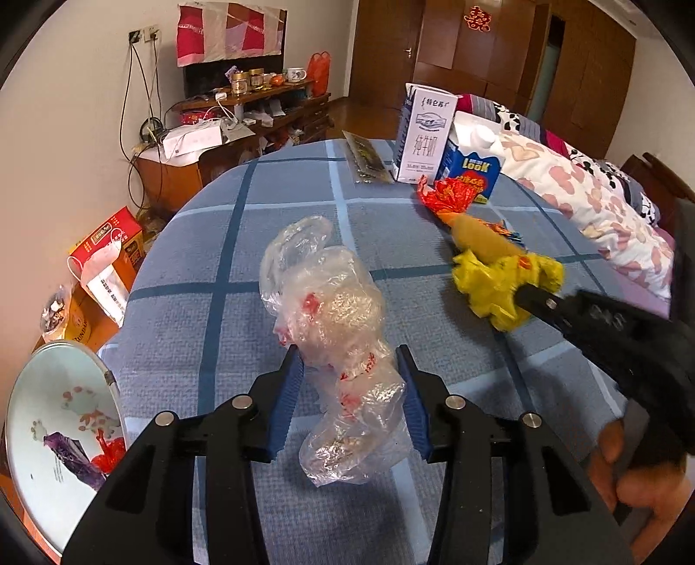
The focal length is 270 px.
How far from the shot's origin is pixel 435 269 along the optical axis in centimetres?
22.8

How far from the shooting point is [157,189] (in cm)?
97.6

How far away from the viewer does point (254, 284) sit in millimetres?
194

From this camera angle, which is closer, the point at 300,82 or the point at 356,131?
the point at 300,82

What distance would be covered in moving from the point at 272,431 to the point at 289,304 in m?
0.06

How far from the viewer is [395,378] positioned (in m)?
0.10

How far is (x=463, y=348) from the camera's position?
6.99 inches

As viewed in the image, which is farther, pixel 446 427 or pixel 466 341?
pixel 466 341

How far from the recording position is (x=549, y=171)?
585 mm

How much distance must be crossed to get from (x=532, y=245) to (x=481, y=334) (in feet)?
0.57

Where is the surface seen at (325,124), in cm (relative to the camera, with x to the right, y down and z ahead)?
(-18.2, -132.5, 191.5)

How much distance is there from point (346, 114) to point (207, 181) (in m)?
2.48

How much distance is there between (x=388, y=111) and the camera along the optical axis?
123.09 inches

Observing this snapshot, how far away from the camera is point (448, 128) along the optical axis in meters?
0.27

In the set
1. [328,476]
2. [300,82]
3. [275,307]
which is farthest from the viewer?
[300,82]

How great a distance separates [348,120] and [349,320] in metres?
3.01

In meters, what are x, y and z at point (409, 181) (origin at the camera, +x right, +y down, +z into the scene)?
(0.080, -0.136, 0.324)

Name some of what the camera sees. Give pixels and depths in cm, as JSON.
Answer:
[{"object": "yellow bag", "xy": [500, 283], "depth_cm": 17.0}]
